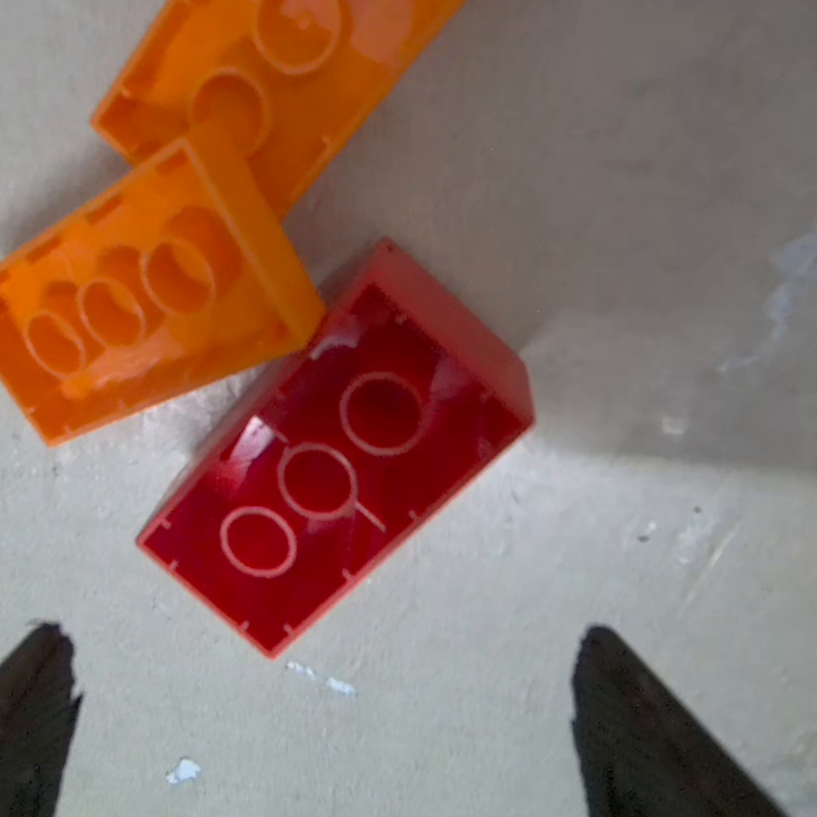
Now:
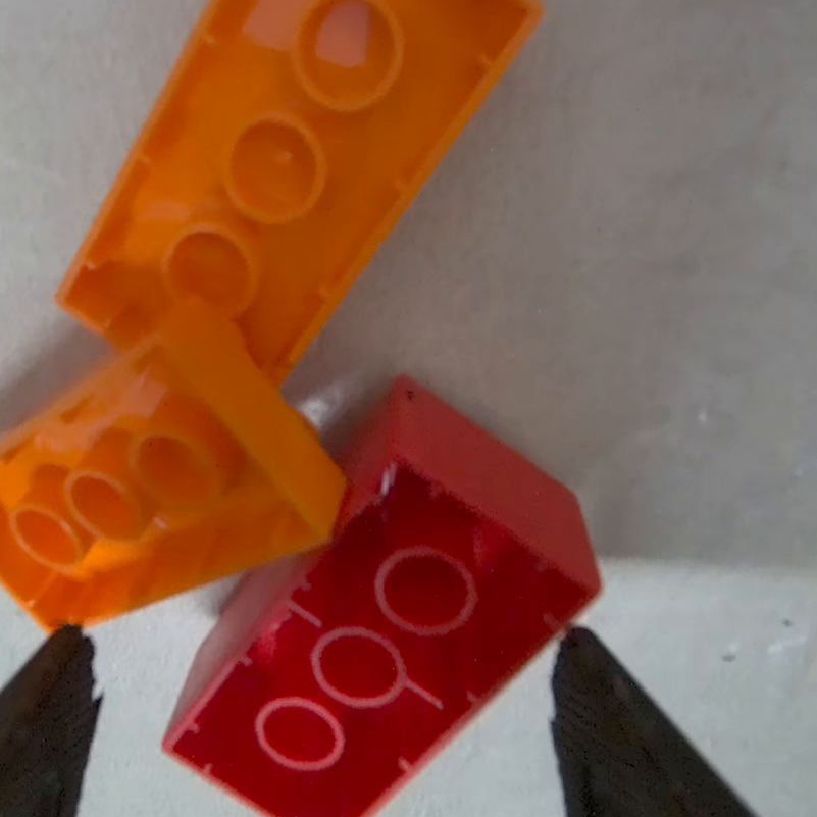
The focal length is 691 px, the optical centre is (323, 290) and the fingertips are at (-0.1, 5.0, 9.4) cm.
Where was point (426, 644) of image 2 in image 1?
[378, 464]
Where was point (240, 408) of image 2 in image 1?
[244, 225]
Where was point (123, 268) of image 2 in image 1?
[151, 106]
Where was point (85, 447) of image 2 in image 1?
[99, 256]
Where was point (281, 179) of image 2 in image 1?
[300, 35]
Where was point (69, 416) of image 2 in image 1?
[94, 216]
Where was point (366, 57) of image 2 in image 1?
out of view
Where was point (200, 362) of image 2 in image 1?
[215, 175]
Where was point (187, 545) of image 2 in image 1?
[180, 358]
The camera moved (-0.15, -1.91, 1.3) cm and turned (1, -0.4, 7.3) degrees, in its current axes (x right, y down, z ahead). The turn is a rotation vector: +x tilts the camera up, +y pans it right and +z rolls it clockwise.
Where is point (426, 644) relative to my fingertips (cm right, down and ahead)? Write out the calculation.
Same point in image 1: (378, 464)
Lens distortion: small
Without the rotation = (378, 464) rotated by (-1, 0.4, -7.3) degrees = (406, 468)
Disparity in y = 468 − 644 = -176 px
Pixels from centre = 468 − 290 = 178 px
Depth = (focal length × move down − pixels from centre × move ahead) / disparity = (691 × (-1.91) − 178 × 1.3) / (-176) = (-1319.81 − 231.4) / (-176) = -1551.21 / (-176) = 8.8 cm
Right of the camera ≈ 1.3 cm
Down from the camera ≈ 4.2 cm
Offset = (right, down, depth) − fingertips = (1.3, 4.2, 8.8) − (-0.1, 5.0, 9.4) = (1.4, -0.8, -0.6) cm
Would closing now pinch that exact spot? maybe
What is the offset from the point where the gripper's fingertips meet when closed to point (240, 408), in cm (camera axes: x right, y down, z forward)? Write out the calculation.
Same point in image 1: (244, 225)
Lens distortion: small
Without the rotation = (244, 225) rotated by (-1, 0.4, -7.3) degrees = (242, 247)
Disparity in y = 247 − 408 = -161 px
Pixels from centre = 247 − 290 = -43 px
Depth = (focal length × move down − pixels from centre × move ahead) / disparity = (691 × (-1.91) − (-43) × 1.3) / (-161) = (-1319.81 − (-55.9)) / (-161) = -1263.91 / (-161) = 7.9 cm
Right of the camera = (x − centre x) × depth / focal length = (240 − 323) × 7.9 / 691 = -0.9 cm
Down from the camera = (y − centre y) × depth / focal length = (408 − 290) × 7.9 / 691 = 1.3 cm
Offset = (right, down, depth) − fingertips = (-0.9, 1.3, 7.9) − (-0.1, 5.0, 9.4) = (-0.8, -3.7, -1.5) cm
Would closing now pinch that exact spot? no
